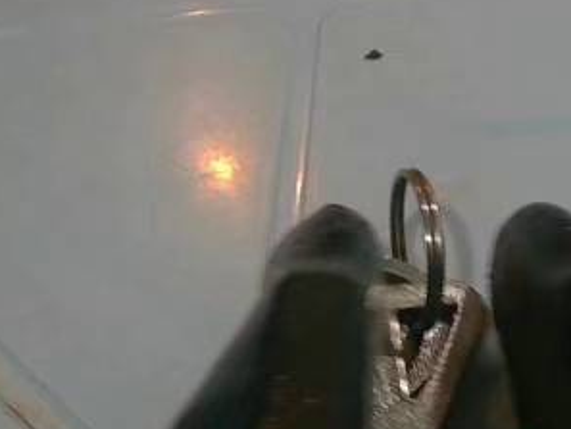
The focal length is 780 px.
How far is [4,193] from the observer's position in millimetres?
147

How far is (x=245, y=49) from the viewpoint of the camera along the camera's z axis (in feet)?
0.55

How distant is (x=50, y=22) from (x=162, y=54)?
0.108ft

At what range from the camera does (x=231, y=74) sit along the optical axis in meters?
0.16

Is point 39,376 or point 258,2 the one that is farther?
point 258,2

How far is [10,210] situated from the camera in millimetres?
144

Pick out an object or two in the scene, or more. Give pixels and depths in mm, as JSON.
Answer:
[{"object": "key", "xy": [416, 353], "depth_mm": 98}]

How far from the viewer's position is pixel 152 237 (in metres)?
0.14

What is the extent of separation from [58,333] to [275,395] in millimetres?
65

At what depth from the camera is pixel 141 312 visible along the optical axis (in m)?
0.12

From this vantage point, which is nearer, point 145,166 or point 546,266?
point 546,266

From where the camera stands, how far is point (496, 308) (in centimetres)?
9.1

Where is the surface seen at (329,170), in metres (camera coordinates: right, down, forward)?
(0.008, -0.008, 0.141)

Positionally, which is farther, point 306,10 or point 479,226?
point 306,10

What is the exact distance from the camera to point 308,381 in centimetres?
6.7

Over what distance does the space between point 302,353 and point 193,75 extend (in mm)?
103

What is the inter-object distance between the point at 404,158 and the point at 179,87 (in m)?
0.05

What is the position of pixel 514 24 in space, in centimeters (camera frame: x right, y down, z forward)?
(4.8, -4.0, 16.1)
